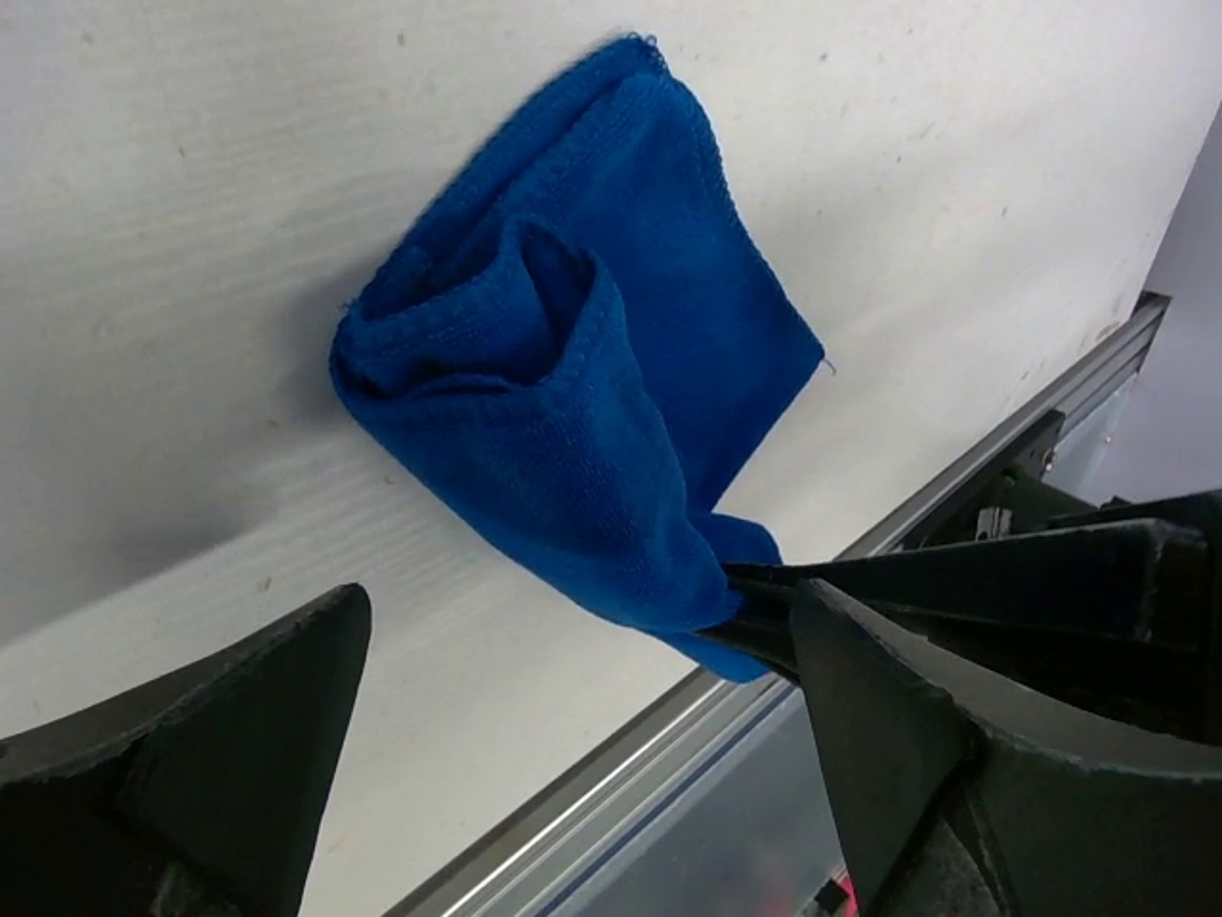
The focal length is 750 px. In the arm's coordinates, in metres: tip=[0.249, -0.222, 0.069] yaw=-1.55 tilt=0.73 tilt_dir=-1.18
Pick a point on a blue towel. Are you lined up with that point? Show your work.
Blue towel: at (575, 348)
Where the gripper would land, going straight down: (552, 561)
Gap right in the picture: about 0.012 m
Gap up in the picture: about 0.043 m
Picture right, in the arm's axes = (cos(yaw), sin(yaw)) = (cos(-1.55), sin(-1.55)) = (0.021, -1.000)
Picture up, in the arm's axes = (-sin(yaw), cos(yaw)) = (1.000, 0.021)
Move = gap right * picture right + gap up * picture up = 0.012 * (0.021, -1.000) + 0.043 * (1.000, 0.021) = (0.043, -0.011) m
Target = tip + move = (0.249, -0.222) + (0.043, -0.011) = (0.292, -0.233) m
Length of the move = sqrt(0.043^2 + (-0.011)^2) = 0.044 m
Lined up (within 0.02 m)? 0.044 >= 0.02, so no
